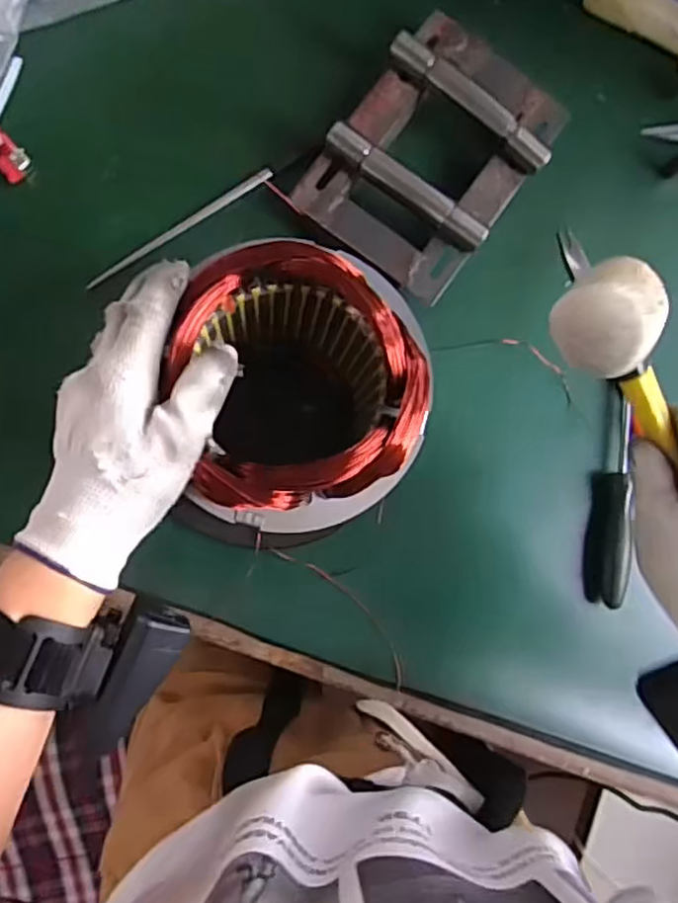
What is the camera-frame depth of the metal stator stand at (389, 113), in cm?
50.7
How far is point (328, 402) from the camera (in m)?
0.348
